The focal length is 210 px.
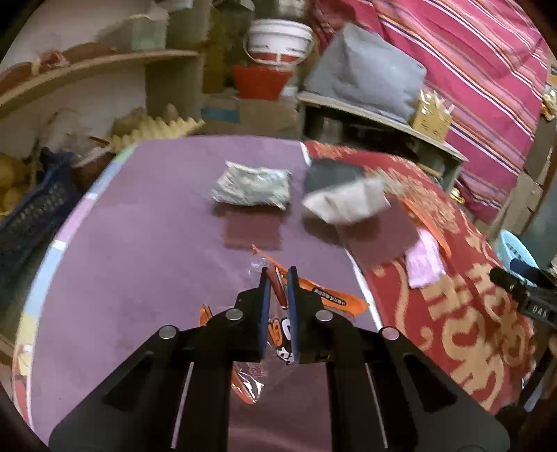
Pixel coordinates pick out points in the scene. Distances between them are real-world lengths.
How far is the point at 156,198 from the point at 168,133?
436 mm

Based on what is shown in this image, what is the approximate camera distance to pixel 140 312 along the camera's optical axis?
0.453 ft

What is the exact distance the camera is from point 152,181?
0.899 ft

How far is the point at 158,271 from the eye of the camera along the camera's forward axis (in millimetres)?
171

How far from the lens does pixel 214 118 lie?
0.69 metres

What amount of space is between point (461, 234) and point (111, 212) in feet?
1.79

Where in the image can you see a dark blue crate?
(31, 212)

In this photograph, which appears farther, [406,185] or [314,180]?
[406,185]

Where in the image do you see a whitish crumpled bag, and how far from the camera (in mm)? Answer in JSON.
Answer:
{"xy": [347, 203], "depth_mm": 179}

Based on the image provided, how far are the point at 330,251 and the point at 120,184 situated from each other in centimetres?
31.4

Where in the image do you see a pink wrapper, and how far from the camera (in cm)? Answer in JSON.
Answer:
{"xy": [422, 259], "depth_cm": 19.9}

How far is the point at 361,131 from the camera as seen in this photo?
3.266 ft

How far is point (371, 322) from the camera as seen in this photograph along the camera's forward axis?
0.527ft

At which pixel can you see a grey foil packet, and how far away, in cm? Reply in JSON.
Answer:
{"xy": [252, 187], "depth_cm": 25.7}

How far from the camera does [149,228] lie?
8.16 inches

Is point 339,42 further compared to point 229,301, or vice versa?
point 339,42

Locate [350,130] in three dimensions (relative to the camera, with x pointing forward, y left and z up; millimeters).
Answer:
(1005, -377, 475)

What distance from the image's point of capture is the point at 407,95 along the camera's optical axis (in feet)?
2.10

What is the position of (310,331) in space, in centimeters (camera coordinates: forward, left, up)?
(6.8, -1.1, -3.9)

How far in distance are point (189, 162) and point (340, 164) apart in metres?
0.23
